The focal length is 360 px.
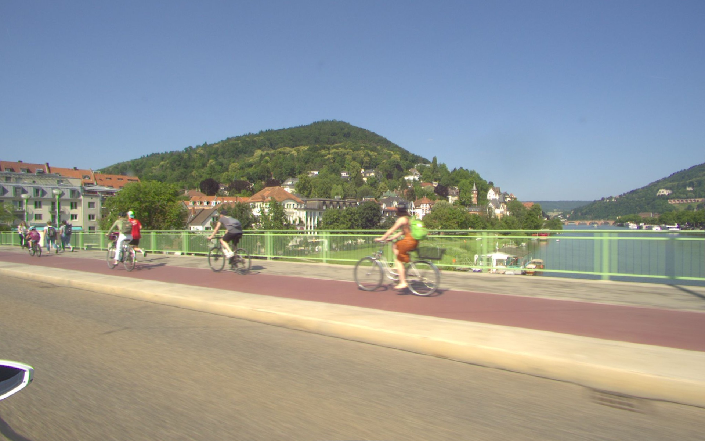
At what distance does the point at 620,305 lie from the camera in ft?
18.6

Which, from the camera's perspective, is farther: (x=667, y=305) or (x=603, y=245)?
(x=603, y=245)

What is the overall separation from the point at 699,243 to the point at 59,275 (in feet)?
49.9

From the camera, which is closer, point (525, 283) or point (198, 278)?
point (525, 283)

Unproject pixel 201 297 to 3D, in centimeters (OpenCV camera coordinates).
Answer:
(-291, 129, 692)

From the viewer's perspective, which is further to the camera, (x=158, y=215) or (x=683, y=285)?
(x=158, y=215)

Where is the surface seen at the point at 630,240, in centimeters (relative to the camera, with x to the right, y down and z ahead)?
(575, 26, 748)

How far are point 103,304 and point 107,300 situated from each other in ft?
1.33

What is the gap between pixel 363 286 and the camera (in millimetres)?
7300

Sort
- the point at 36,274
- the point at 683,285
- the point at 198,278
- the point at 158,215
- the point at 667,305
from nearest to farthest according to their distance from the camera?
the point at 667,305 → the point at 683,285 → the point at 198,278 → the point at 36,274 → the point at 158,215

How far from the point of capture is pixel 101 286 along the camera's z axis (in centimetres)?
872

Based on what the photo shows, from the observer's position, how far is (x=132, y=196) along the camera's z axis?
57913 millimetres

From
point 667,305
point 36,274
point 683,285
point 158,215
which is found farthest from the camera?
point 158,215

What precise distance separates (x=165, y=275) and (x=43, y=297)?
250cm

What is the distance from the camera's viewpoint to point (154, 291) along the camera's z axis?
24.8ft

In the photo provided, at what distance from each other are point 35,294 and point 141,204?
2258 inches

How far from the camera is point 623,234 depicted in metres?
7.49

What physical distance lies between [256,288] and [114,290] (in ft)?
11.6

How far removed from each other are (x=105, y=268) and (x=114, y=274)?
161cm

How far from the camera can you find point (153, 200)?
6054cm

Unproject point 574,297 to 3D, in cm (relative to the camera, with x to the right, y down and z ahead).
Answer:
(385, 118, 627)

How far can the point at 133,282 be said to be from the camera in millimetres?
8645

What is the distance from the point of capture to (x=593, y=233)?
779 centimetres
